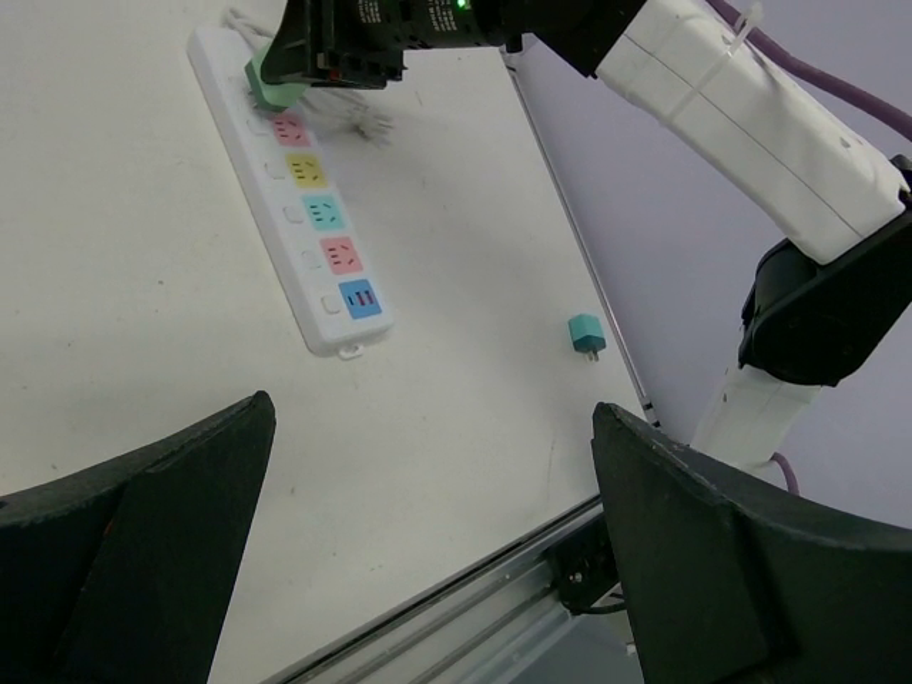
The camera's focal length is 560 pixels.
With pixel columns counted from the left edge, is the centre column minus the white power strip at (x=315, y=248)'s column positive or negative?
positive
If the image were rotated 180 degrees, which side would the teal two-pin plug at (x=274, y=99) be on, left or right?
right
